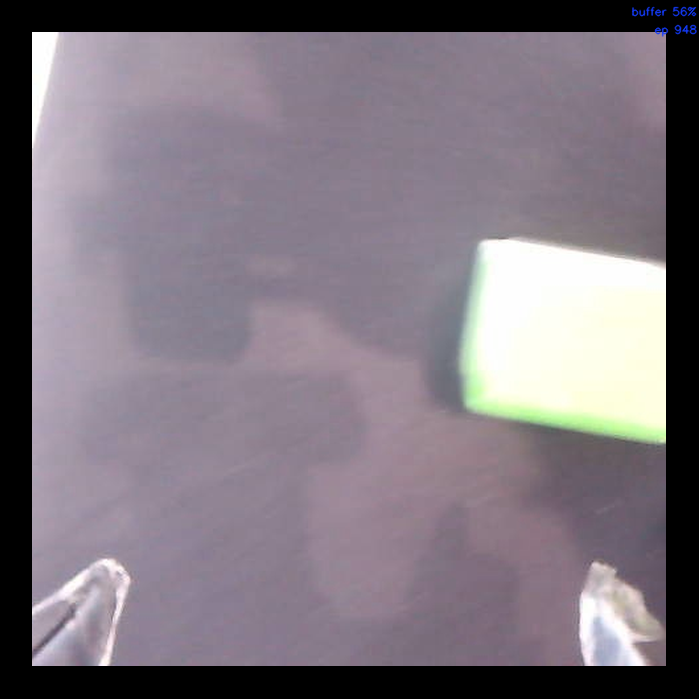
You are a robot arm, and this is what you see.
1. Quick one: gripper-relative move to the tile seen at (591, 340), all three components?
Right by 47 millimetres, up by 21 millimetres, forward by 44 millimetres
